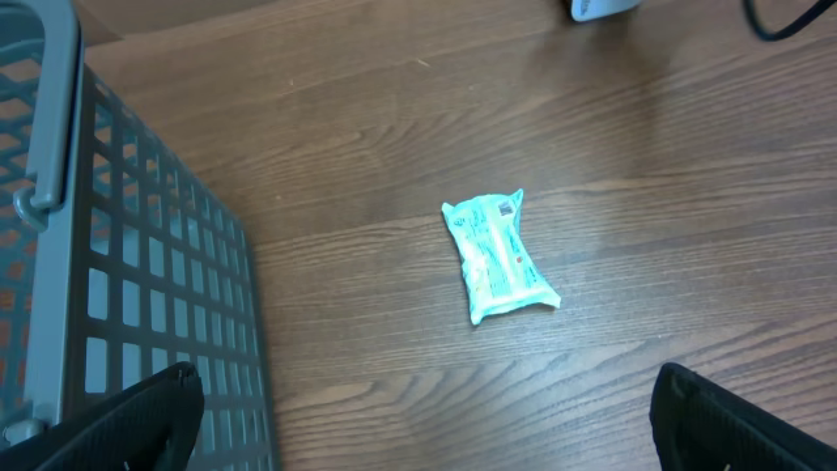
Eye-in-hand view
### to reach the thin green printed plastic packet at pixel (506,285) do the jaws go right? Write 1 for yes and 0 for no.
1

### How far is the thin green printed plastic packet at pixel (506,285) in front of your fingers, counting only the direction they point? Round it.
About 0.26m along the axis.

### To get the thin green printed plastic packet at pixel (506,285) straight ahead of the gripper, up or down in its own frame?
Go down.

